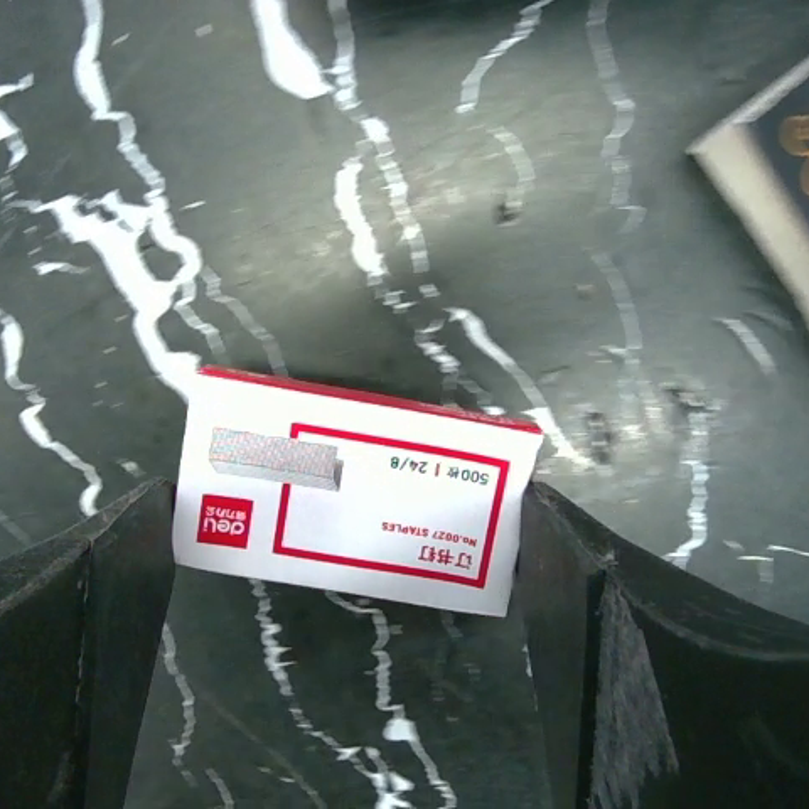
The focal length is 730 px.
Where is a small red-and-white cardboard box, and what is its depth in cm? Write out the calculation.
Pixel: (349, 489)
Edge pixels: (337, 590), (370, 393)
Span in the image = √((370 - 337)² + (590 - 393)²) = 200 px
Real span ≈ 4.1 cm
Depth = focal length · real span / span in the image = 730 · 4.1 / 200 = 15.0 cm
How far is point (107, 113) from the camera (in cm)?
16.4
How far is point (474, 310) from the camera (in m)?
0.17
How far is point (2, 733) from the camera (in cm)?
7.2
